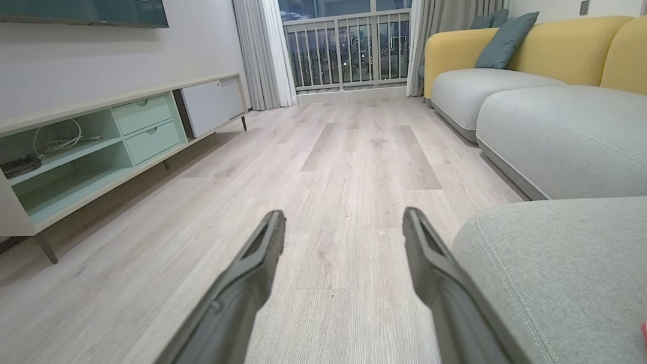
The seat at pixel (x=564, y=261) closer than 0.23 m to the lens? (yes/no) No
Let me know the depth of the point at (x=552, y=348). 0.29 m
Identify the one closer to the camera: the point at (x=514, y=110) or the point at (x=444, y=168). The point at (x=514, y=110)
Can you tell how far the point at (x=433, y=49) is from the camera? 2.74 m
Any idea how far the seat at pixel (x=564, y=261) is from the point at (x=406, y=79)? 4.04 m
